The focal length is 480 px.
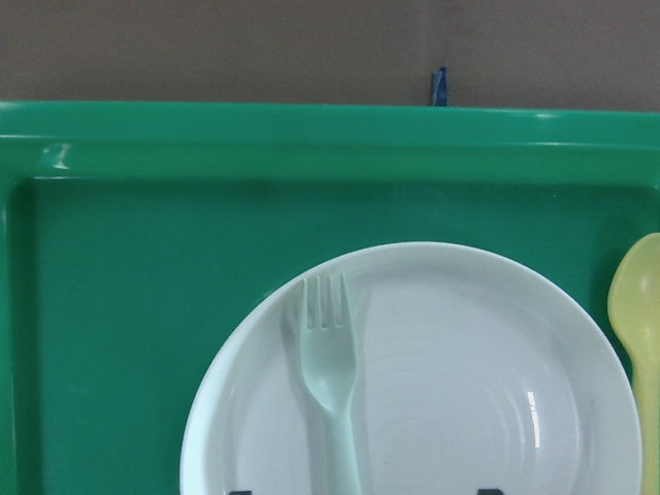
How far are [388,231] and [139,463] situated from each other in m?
0.145

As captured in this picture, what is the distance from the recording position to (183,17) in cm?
19.8

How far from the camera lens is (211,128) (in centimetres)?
17.3

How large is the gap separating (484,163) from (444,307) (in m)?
0.063

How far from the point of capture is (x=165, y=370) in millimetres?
203

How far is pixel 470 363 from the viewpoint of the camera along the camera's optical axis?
20.6cm

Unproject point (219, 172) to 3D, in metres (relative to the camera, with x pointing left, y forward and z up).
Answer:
(0.046, 0.199, 0.032)

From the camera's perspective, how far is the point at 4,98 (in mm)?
195

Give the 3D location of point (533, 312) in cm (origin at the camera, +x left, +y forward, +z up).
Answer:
(-8.6, 20.3, -2.7)

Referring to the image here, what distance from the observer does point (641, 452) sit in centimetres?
20.7

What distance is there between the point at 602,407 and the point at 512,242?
81 mm

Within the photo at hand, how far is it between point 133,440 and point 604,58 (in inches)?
10.37

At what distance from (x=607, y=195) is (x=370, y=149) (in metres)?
0.112

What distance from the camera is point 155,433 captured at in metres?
0.204

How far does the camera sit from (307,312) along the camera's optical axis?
192 mm

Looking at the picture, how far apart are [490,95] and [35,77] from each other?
191 millimetres

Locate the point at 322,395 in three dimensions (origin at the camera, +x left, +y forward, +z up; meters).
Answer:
(0.003, 0.197, -0.060)

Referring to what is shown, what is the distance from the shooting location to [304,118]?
6.90 inches
